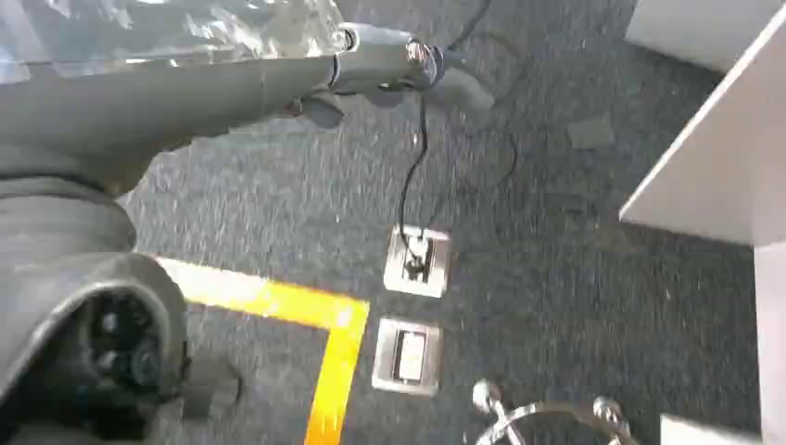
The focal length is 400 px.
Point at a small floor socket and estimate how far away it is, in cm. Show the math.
Pixel: (424, 282)
Endpoints: (413, 293), (424, 229)
Span in pixels = √((424 − 413)² + (293 − 229)²) = 65 px
True span ≈ 13.6 cm
Distance = focal length × true span ÷ span in pixels = 400 × 13.6 ÷ 65 = 83.7 cm
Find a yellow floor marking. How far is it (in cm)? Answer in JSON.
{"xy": [227, 289], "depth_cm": 74.8}
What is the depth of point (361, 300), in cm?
79.8
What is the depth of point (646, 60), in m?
1.05
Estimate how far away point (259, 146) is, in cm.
79.0
